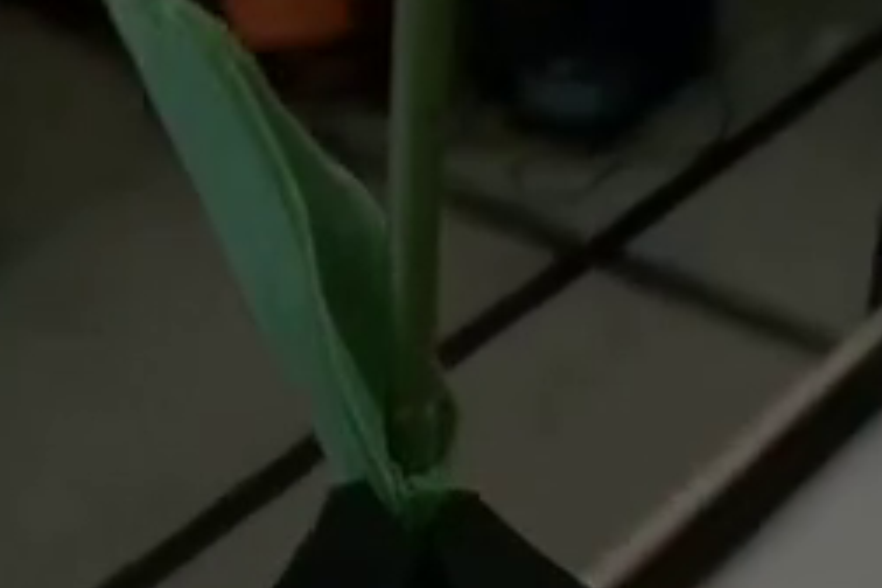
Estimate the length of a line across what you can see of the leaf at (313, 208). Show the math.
True size: about 1.5 cm
Endpoints: (226, 250), (362, 186)
Size in the image = sqrt((362 - 226)^2 + (250 - 186)^2) = 150 px
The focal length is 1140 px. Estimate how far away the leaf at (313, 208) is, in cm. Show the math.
Distance from the camera = focal length * true size / size in the image = 1140 * 1.5 / 150 = 11.4 cm
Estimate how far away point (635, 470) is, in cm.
171.4
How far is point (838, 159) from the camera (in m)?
2.229
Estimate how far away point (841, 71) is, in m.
2.480
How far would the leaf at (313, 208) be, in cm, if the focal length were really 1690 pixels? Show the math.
Distance from the camera = focal length * true size / size in the image = 1690 * 1.5 / 150 = 16.9 cm
